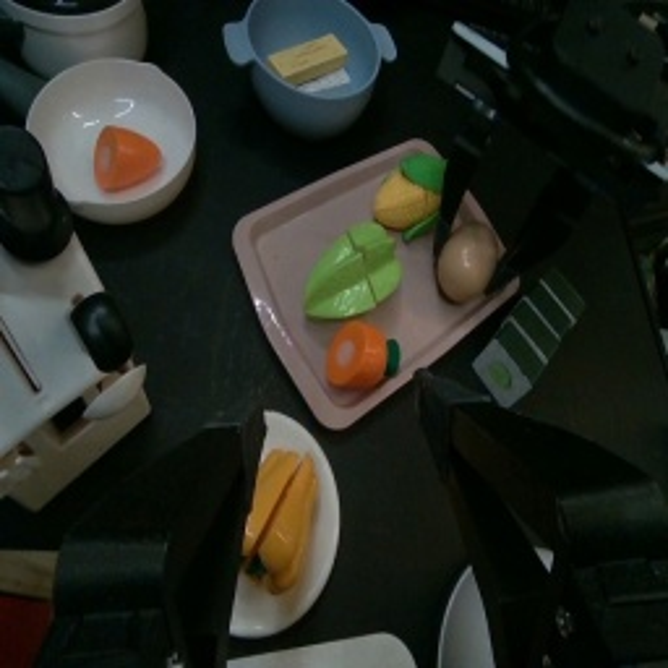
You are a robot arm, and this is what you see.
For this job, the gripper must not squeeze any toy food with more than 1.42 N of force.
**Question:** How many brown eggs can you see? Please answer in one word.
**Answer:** One

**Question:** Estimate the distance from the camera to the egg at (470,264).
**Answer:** 0.309 meters

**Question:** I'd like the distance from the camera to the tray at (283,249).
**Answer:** 0.335 meters

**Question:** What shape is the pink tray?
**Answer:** The pink tray is a rectangle with rounded corners.

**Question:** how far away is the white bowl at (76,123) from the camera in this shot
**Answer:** 0.324 meters

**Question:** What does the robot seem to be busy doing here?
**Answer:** Handling toy food

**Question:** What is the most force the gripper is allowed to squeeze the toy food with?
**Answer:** The gripper may squeeze with at most 1.42 N.

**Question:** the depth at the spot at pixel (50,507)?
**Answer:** 0.238 meters

